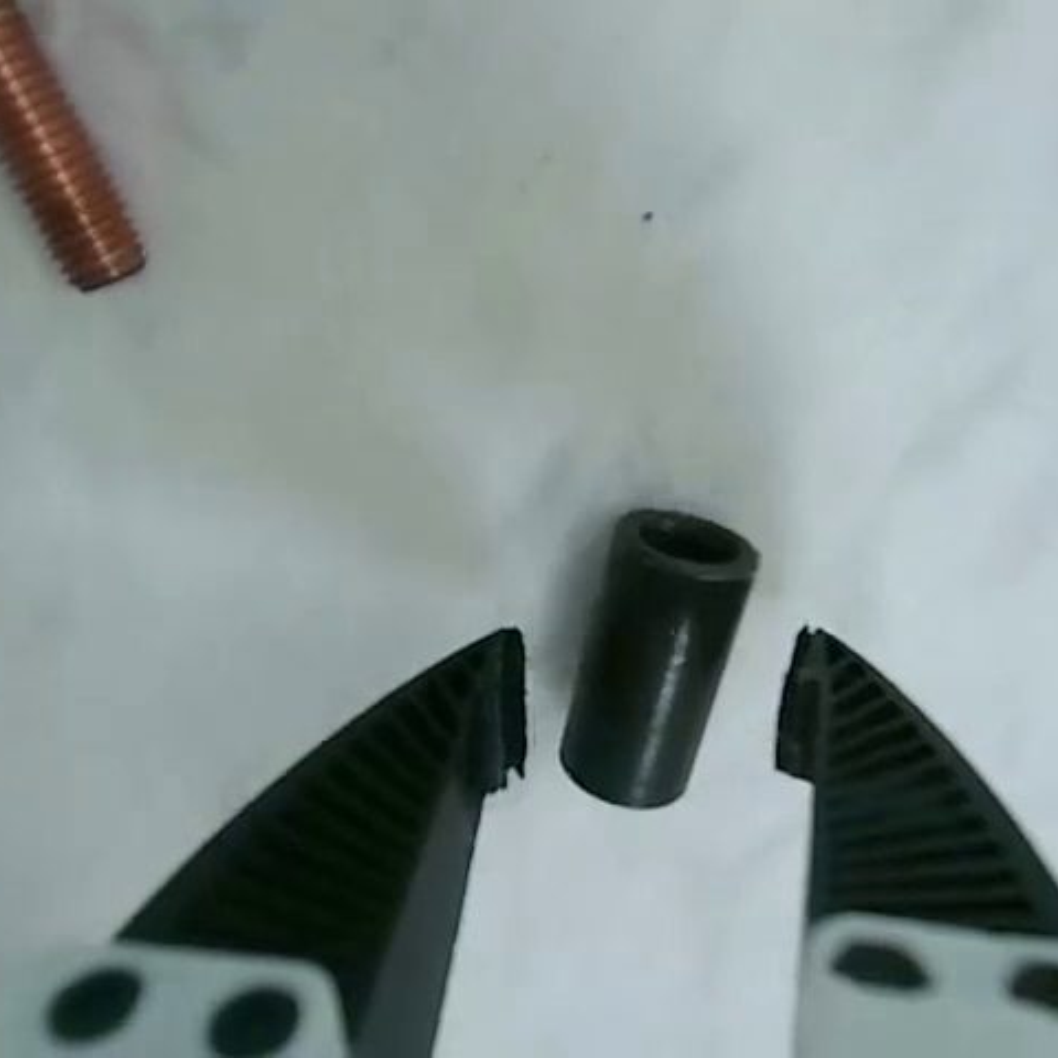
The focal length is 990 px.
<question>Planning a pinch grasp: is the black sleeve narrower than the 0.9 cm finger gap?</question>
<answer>no</answer>
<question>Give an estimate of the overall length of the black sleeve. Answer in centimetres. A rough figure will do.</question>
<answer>4</answer>
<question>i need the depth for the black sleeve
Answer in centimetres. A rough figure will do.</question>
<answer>13</answer>
